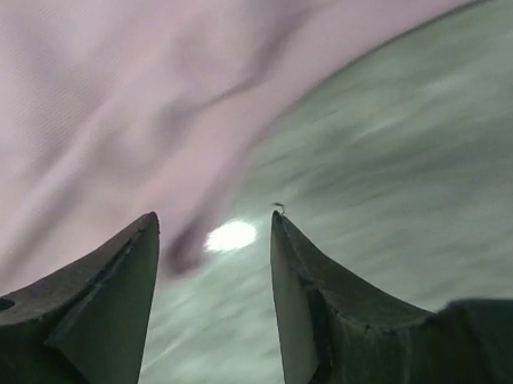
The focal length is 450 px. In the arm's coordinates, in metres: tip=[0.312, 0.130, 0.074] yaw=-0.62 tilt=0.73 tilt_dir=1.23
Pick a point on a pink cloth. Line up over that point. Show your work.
Pink cloth: pixel (79, 65)
Going straight down, the gripper lands at: (252, 186)
Offset right in the image ~ -0.084 m
Offset up in the image ~ 0.056 m
Image right, in the arm's axes = (cos(yaw), sin(yaw)) = (cos(-0.62), sin(-0.62)) = (0.814, -0.581)
Image up, in the arm's axes = (-sin(yaw), cos(yaw)) = (0.581, 0.814)
Move = offset right * image right + offset up * image up = -0.084 * (0.814, -0.581) + 0.056 * (0.581, 0.814) = (-0.036, 0.094) m
Goal = tip + move = (0.312, 0.130) + (-0.036, 0.094) = (0.276, 0.224) m
Length of the move = sqrt((-0.036)**2 + 0.094**2) = 0.101 m
Lined up before moving (within 0.02 m)? 0.101 >= 0.02, so no
